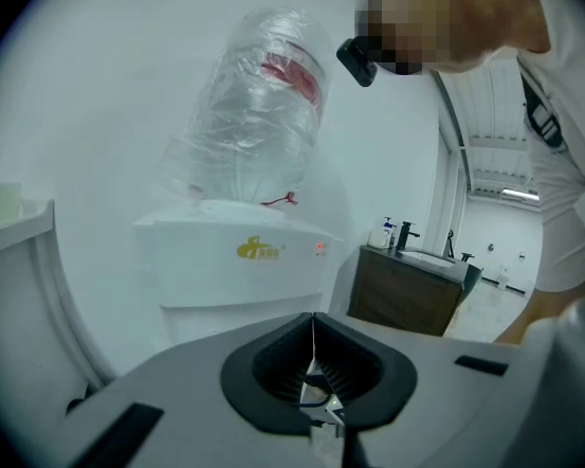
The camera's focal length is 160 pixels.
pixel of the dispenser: (237, 267)
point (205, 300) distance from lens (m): 0.183
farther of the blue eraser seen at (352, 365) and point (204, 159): No blue eraser visible
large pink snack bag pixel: Not visible
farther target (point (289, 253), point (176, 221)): point (289, 253)
